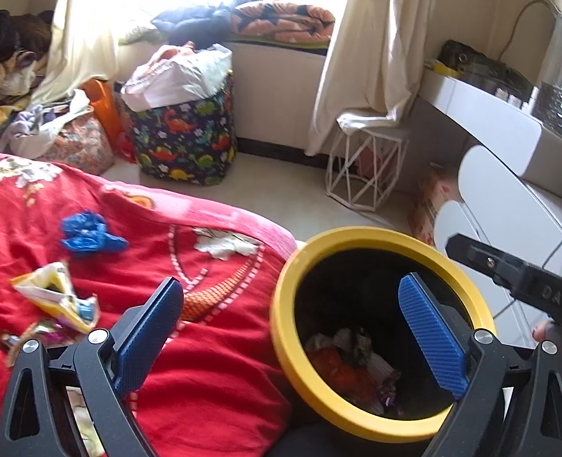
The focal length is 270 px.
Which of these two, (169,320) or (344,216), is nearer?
(169,320)

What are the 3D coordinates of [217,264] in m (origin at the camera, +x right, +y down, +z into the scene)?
(-0.071, 0.041, 0.300)

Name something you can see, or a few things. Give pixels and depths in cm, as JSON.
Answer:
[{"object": "red blanket", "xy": [208, 391], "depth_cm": 19.6}]

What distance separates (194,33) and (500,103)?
134.9cm

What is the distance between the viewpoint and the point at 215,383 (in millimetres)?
202

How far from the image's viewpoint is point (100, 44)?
3.503 ft

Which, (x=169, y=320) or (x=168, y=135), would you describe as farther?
(x=168, y=135)

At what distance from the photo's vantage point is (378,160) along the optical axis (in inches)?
47.31

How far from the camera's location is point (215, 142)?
115.9cm

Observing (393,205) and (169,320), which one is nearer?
(169,320)

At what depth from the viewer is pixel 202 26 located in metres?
1.06

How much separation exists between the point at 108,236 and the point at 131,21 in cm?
173.7

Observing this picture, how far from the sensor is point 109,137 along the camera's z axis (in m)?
1.31

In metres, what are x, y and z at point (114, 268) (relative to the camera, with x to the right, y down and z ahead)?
(-0.186, 0.047, 0.263)

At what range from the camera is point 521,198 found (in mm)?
427

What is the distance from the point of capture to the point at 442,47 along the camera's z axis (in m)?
0.98

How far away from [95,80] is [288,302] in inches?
63.09

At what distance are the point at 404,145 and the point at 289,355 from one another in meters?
1.20
